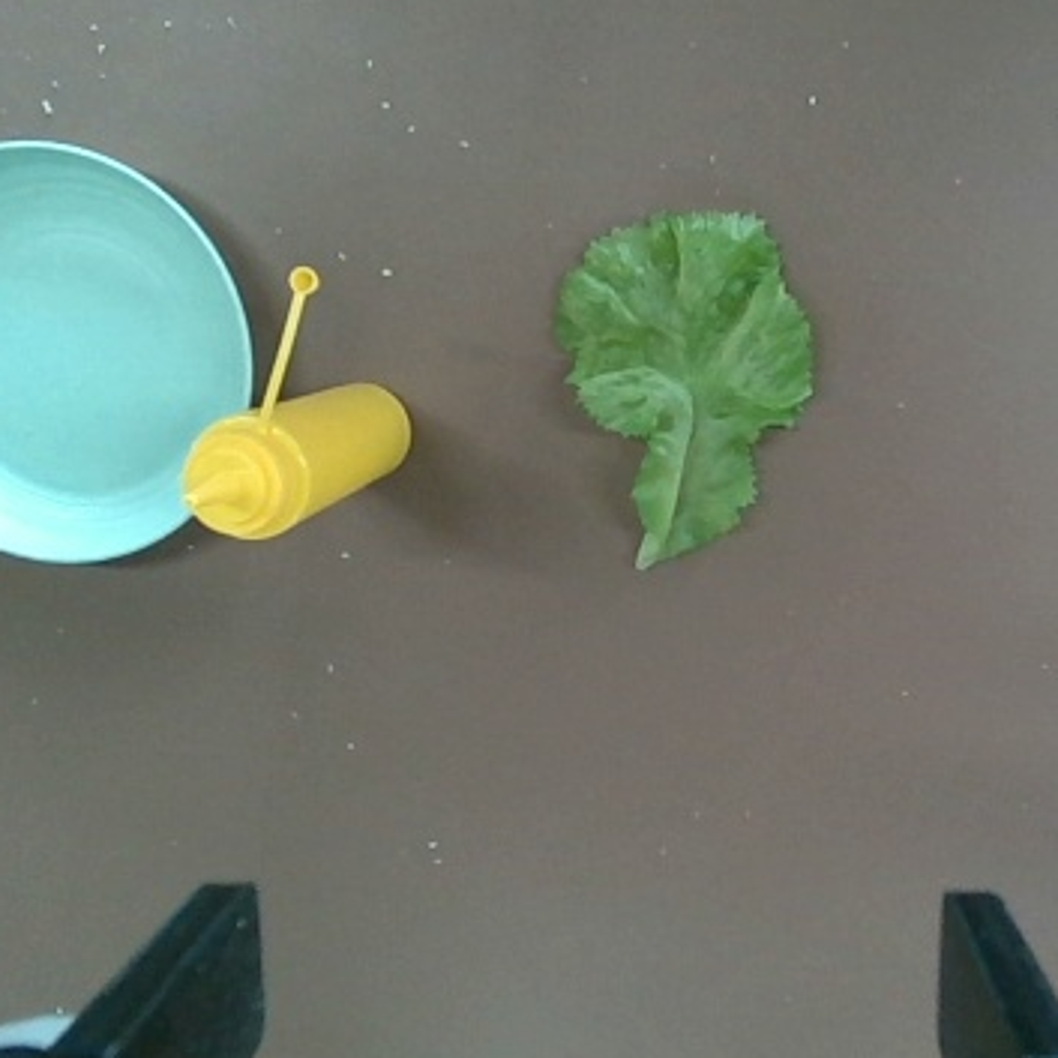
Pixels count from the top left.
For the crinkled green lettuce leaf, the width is 110 mm.
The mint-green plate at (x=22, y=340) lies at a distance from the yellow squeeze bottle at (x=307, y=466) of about 233 mm.
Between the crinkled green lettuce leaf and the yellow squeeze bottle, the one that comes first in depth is the yellow squeeze bottle.
